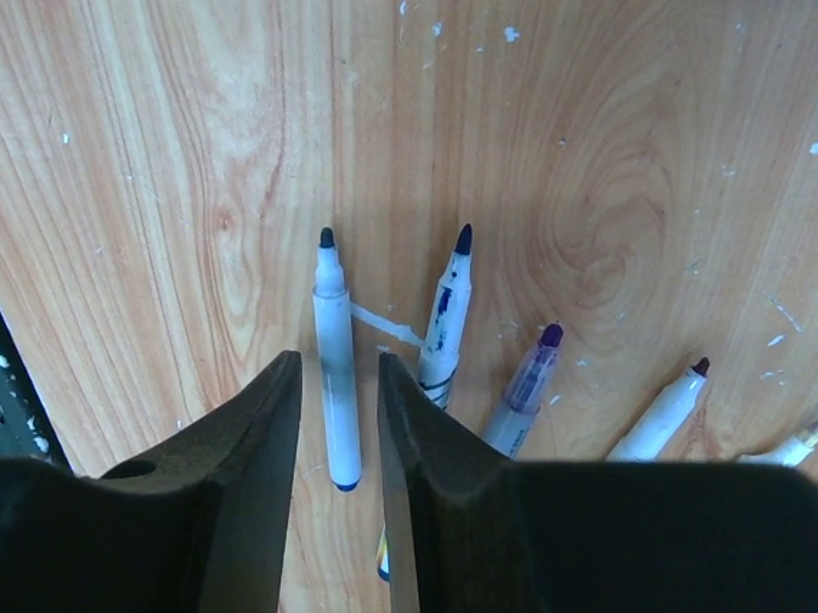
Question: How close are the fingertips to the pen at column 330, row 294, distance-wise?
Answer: Approx. 0.023 m.

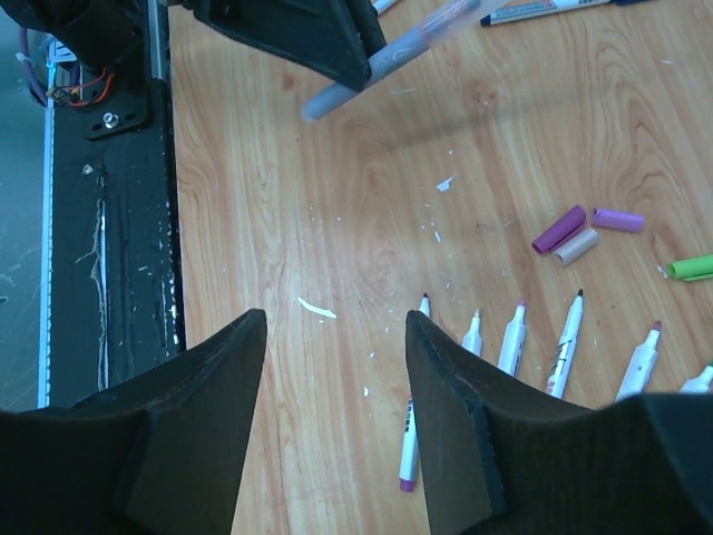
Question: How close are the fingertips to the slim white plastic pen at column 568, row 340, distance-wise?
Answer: Approx. 0.203 m.

